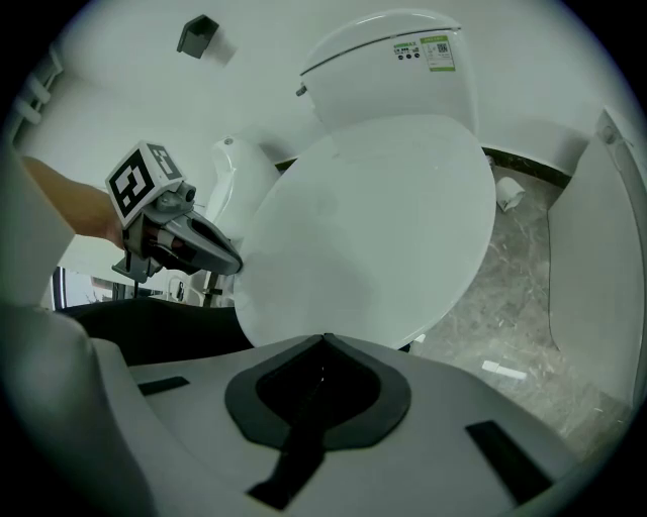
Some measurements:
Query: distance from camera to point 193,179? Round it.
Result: 107 centimeters
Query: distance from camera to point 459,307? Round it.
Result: 44 centimeters
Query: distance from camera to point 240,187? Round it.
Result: 78 centimeters
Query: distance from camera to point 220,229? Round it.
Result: 85 centimeters
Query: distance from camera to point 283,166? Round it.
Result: 122 centimeters
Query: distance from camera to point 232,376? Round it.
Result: 5 centimeters
